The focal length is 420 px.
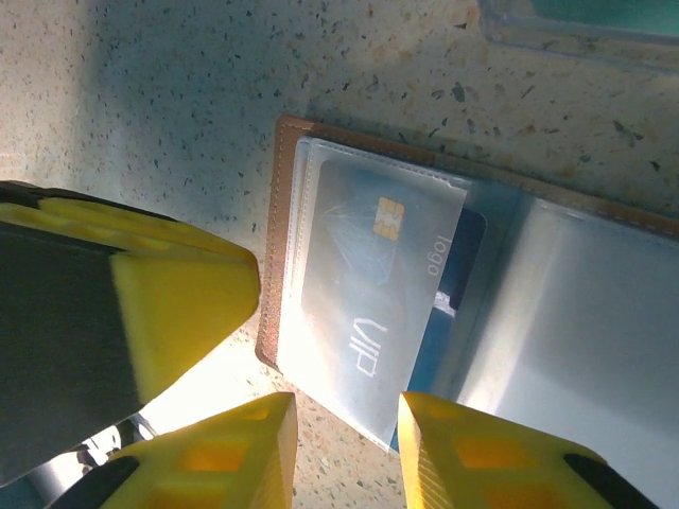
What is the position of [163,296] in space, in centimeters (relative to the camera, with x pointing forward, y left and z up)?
(9.2, 4.0, -0.8)

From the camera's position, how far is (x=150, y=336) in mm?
90

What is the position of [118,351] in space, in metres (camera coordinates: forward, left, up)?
(0.089, 0.048, -0.020)

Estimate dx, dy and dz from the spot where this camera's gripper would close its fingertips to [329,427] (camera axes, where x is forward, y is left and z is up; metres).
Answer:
(0.082, 0.006, -0.037)

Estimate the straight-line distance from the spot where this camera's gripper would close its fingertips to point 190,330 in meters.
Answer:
0.041

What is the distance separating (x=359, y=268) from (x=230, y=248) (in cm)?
3.9

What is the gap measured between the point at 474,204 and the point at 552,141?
0.023 m

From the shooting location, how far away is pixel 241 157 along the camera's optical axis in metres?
0.167

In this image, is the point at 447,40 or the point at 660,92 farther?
the point at 447,40

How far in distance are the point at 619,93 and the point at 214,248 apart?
0.106 metres

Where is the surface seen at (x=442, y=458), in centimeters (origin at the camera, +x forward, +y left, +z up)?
(6.2, -1.5, -3.0)

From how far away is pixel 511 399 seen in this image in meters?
0.111

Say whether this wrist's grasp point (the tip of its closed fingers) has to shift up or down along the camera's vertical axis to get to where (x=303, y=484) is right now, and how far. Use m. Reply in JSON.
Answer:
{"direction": "down", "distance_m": 0.073}

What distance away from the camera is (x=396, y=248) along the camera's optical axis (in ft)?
0.390

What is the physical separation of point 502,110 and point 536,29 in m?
0.019

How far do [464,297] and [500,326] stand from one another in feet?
0.038

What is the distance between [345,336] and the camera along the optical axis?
14.0 centimetres

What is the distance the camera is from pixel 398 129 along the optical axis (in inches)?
4.83

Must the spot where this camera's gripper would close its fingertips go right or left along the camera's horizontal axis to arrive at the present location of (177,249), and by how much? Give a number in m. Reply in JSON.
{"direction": "left", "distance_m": 0.041}

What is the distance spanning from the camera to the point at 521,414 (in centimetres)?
11.0

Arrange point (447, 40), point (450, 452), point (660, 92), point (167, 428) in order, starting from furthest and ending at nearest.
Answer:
point (167, 428) > point (447, 40) > point (660, 92) > point (450, 452)

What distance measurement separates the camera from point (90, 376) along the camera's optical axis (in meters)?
0.088

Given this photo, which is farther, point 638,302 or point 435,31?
point 435,31

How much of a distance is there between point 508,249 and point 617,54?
1.86 inches

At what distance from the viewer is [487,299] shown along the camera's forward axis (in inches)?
4.27

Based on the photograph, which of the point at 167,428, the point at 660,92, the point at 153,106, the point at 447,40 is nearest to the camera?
the point at 660,92

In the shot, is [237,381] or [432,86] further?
[237,381]
